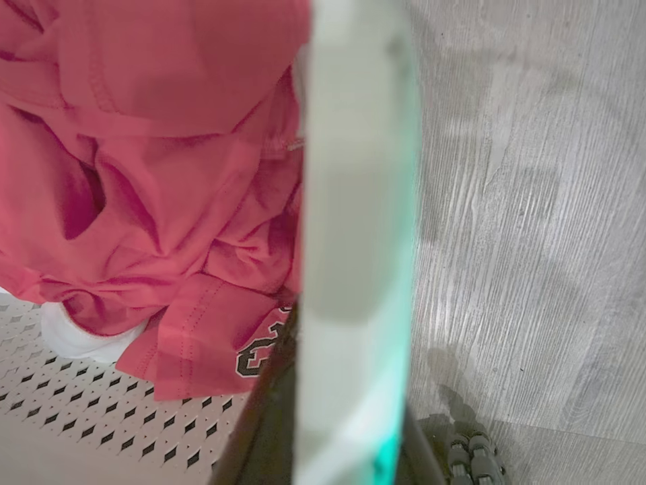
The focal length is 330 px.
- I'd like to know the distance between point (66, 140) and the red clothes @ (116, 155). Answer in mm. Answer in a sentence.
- As the crow flies, point (66, 140) to the red clothes @ (116, 155) is 26 mm.
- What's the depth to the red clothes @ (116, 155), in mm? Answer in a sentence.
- Relative to the camera, the red clothes @ (116, 155) sit at a depth of 138 mm.
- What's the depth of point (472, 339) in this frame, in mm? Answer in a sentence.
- Point (472, 339) is at a depth of 335 mm.
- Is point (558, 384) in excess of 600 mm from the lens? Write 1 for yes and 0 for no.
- 0
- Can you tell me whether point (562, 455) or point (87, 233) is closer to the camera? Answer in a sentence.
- In the comparison between point (562, 455) and point (87, 233), the closer to the camera is point (87, 233).
